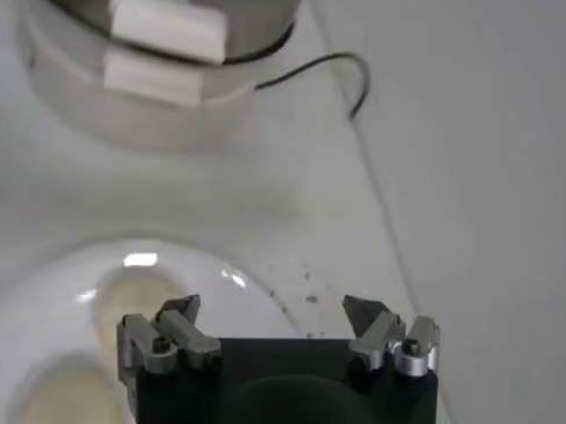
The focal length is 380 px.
- How far does the baozi near (129, 296) sit from pixel (526, 244)? I need it in centimetres.
- Approx. 39.0 cm
- How far does pixel (93, 143) sit from pixel (348, 131)? I need it in centimetres.
- Approx. 34.0 cm
- How far does pixel (38, 312) sit from pixel (450, 45)? I need it in centimetres.
- Approx. 55.1 cm
- How far does pixel (68, 183) sit from pixel (316, 33)? I need it in centimetres.
- Approx. 44.6 cm
- What distance is the baozi near (129, 296) from the camera at? I need it in centimetres.
- Approx. 34.6 cm
- I'm checking: pixel (68, 183) further than 60 cm from the camera?
- No
